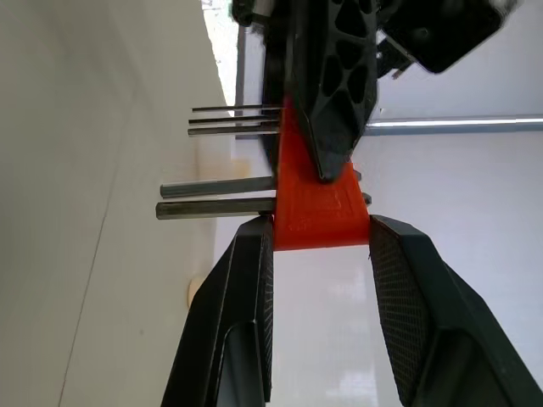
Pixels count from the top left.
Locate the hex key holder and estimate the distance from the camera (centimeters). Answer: column 320, row 209, 9.4 centimeters
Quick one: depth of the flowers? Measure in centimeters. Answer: flowers not visible
